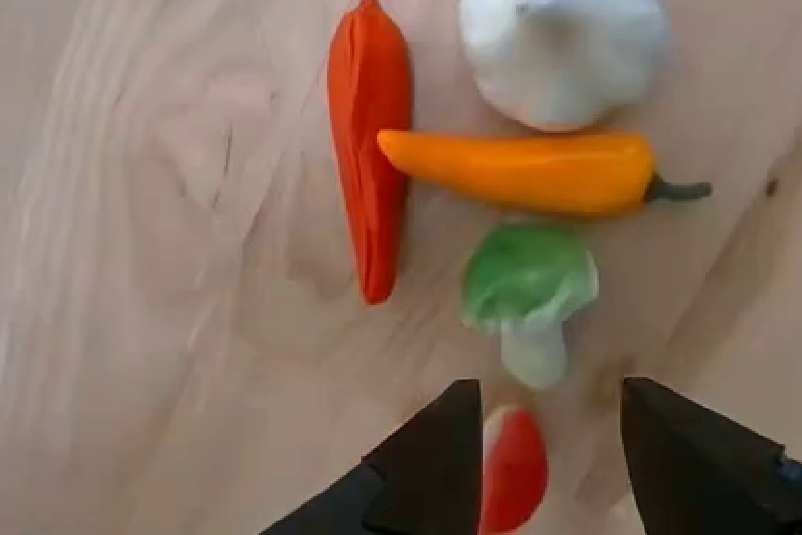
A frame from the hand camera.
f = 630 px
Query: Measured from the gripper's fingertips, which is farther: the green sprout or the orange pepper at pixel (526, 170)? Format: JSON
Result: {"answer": "orange pepper"}
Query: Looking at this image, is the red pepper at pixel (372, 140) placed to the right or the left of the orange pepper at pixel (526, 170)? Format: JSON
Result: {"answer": "left"}
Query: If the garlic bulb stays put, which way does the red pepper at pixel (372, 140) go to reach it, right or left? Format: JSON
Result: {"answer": "right"}
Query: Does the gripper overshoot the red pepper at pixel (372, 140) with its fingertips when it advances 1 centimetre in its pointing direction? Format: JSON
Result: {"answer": false}
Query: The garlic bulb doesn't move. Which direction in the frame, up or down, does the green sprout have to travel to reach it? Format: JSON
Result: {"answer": "up"}
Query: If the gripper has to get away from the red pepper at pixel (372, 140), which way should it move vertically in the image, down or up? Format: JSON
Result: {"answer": "down"}
